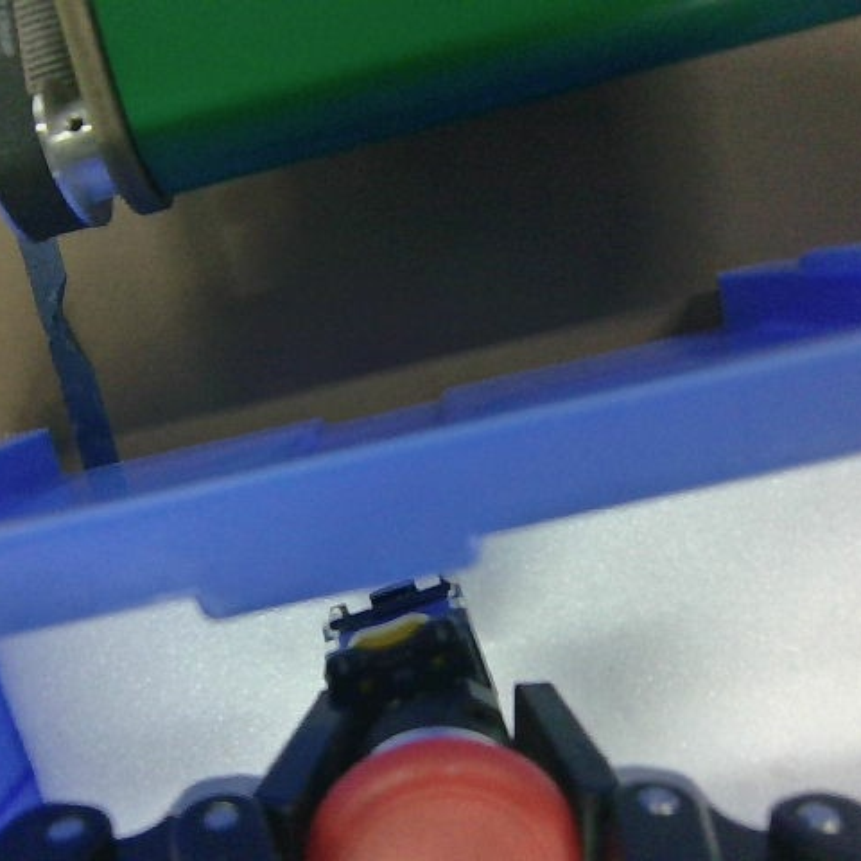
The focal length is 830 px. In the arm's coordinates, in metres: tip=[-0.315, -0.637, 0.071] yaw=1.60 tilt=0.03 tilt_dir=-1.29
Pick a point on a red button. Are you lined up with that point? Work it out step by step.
Red button: pixel (442, 799)
Going straight down, the gripper lands at: (422, 609)
Offset right in the image ≈ -0.001 m
Offset up in the image ≈ 0.015 m (measured in the arm's xy plane; from this camera angle, the point appears below the landing spot)
Image right, in the arm's axes = (cos(yaw), sin(yaw)) = (cos(1.60), sin(1.60)) = (-0.029, 1.000)
Image up, in the arm's axes = (-sin(yaw), cos(yaw)) = (-1.000, -0.029)
Move = offset right · image right + offset up · image up = -0.001 · (-0.029, 1.000) + 0.015 · (-1.000, -0.029) = (-0.015, -0.001) m
New position = tip + move = (-0.315, -0.637) + (-0.015, -0.001) = (-0.330, -0.638) m
Length of the move = √((-0.015)² + (-0.001)²) = 0.015 m
Lined up (within 0.02 m)? 0.015 < 0.02, so yes
